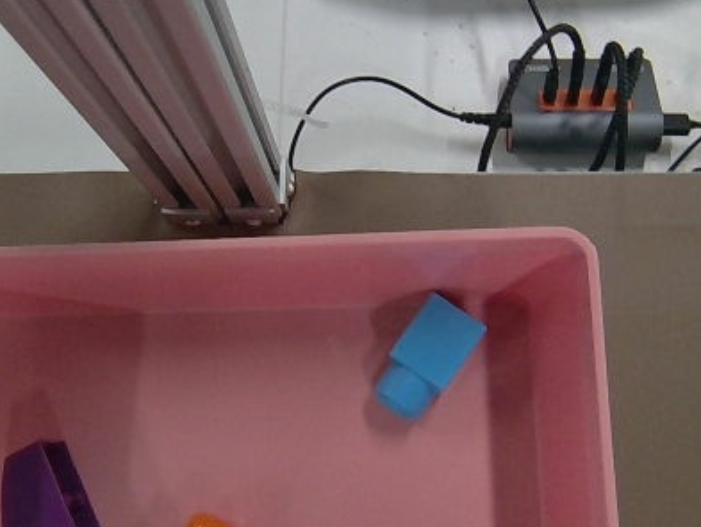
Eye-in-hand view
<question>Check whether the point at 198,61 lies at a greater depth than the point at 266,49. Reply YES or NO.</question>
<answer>NO</answer>
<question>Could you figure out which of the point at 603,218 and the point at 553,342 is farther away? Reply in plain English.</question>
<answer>The point at 603,218 is farther.</answer>
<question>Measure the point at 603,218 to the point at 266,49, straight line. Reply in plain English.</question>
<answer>Somewhere around 27.6 cm.</answer>
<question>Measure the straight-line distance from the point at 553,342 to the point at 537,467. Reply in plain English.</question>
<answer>7.0 cm</answer>
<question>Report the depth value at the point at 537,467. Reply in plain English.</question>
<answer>I'd estimate 40.6 cm.</answer>
